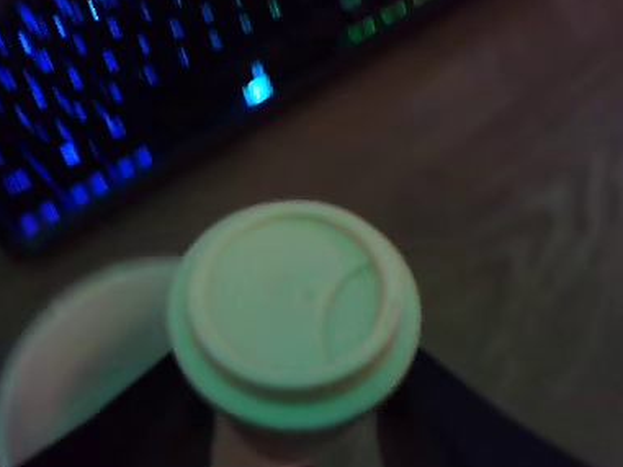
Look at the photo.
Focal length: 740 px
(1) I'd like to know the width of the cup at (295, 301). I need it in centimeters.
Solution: 3
